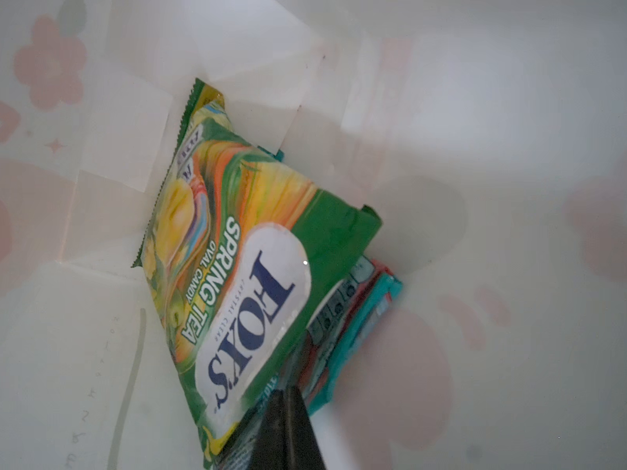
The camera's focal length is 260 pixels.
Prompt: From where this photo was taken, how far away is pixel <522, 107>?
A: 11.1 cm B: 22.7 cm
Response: A

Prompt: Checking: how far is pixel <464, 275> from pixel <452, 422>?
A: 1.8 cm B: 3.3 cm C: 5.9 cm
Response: C

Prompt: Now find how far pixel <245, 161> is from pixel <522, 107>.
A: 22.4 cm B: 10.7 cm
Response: B

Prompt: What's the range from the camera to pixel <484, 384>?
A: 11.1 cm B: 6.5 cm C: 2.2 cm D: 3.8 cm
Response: A

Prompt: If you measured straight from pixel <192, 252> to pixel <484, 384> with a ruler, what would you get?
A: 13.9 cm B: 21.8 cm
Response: A

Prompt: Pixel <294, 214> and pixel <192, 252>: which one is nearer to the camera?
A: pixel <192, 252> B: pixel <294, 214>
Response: B

